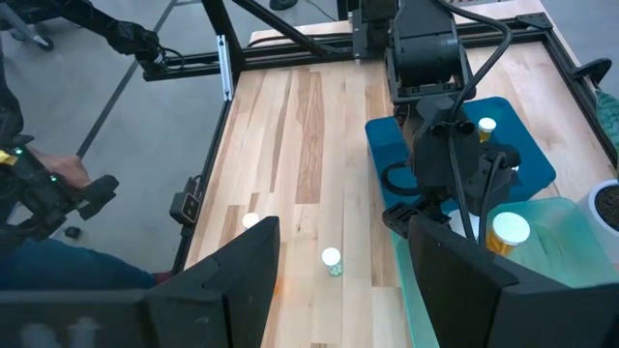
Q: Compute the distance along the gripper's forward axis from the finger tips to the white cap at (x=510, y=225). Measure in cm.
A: around 27.7 cm
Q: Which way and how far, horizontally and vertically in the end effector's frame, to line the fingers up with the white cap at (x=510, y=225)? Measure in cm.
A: right by 25.7 cm, down by 15.5 cm
